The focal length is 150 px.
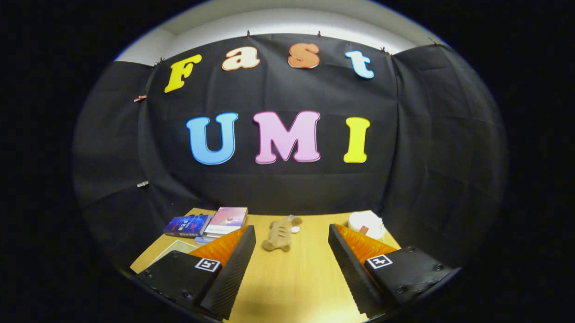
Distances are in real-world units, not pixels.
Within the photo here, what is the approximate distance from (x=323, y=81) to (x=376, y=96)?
0.37 m

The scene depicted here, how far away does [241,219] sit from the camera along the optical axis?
24.32 inches

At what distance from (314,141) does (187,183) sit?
0.88 metres

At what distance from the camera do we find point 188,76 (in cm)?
70.0

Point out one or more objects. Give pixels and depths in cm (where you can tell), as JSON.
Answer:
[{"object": "small tan plush toy", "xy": [279, 234], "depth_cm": 55.1}, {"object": "pale flat sheet", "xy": [177, 246]}]

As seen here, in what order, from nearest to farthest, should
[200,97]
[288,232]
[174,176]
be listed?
1. [288,232]
2. [200,97]
3. [174,176]

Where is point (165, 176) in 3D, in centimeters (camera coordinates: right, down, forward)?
(-90.9, 11.2, 85.2)

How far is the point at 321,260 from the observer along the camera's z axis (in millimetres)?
442

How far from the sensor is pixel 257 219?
0.77 metres

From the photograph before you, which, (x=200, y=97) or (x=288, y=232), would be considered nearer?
(x=288, y=232)

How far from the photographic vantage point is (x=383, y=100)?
769 millimetres

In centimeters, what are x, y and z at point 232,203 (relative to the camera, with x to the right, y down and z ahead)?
(-35.1, 30.2, 88.3)

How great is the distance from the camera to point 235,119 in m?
0.78

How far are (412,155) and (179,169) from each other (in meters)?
1.54

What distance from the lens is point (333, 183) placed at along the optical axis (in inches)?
34.03

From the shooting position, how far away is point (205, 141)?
79.7 cm

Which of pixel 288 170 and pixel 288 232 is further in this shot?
pixel 288 170

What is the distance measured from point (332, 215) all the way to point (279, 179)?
0.38 metres
